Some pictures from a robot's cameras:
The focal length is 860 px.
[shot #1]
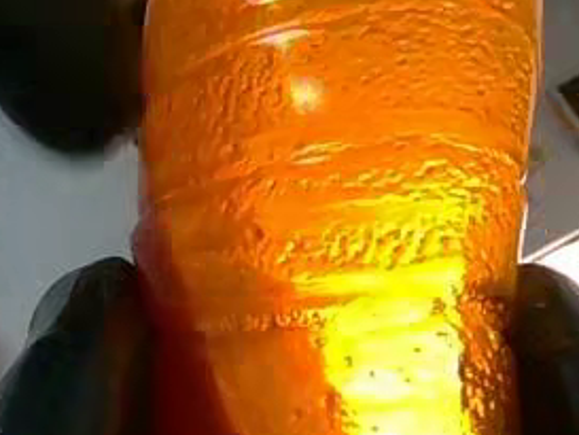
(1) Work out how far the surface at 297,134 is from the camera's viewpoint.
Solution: 81mm
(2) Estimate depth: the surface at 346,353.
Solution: 75mm
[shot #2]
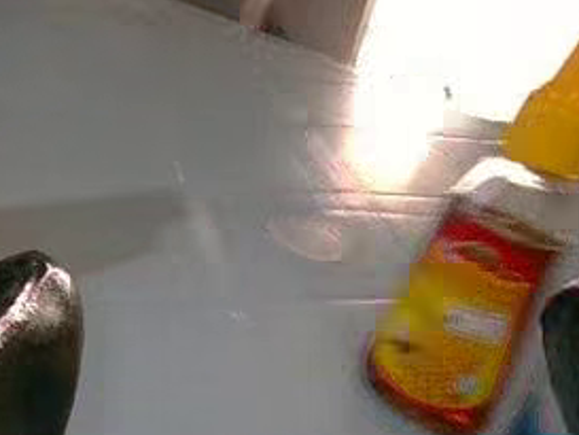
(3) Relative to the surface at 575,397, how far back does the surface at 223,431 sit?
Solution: 194mm
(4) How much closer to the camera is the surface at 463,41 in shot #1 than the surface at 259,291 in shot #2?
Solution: 300mm
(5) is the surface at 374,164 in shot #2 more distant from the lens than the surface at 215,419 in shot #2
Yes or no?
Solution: Yes
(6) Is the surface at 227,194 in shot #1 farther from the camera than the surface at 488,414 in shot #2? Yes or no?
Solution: No
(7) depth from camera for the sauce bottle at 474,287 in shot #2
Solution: 305mm
